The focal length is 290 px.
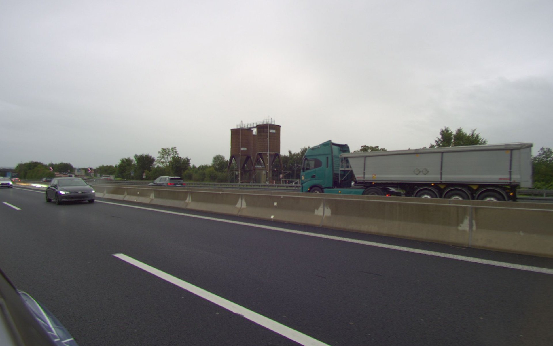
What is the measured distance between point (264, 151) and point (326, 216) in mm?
63460

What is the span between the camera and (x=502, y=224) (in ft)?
18.2

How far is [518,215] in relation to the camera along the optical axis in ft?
17.7

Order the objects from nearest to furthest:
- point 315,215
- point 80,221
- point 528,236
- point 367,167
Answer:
point 528,236, point 315,215, point 80,221, point 367,167

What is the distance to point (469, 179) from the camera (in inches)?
522

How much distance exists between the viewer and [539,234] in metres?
5.17

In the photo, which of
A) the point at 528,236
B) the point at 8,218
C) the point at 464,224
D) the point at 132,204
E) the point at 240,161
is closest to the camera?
the point at 528,236

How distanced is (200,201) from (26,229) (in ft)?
18.4

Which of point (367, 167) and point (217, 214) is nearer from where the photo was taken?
point (217, 214)

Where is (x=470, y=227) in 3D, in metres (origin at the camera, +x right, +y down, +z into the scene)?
(4.07, 1.10, 5.90)

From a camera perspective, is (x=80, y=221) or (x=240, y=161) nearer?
(x=80, y=221)

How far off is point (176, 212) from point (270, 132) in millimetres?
60357

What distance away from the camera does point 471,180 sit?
1321cm

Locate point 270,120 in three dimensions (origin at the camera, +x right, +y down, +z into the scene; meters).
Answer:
(-0.49, -12.66, 72.74)

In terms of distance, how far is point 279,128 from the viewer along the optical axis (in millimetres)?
72952

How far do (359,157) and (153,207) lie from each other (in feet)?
37.8

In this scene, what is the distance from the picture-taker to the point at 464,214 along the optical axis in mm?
5953

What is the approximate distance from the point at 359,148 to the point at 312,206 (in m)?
9.58

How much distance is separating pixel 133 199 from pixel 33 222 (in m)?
7.01

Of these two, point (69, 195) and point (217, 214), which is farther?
point (69, 195)

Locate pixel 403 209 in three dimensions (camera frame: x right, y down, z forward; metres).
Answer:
(3.10, 0.86, 6.76)

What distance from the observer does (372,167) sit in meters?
18.8

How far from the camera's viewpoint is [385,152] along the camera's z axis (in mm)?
15771
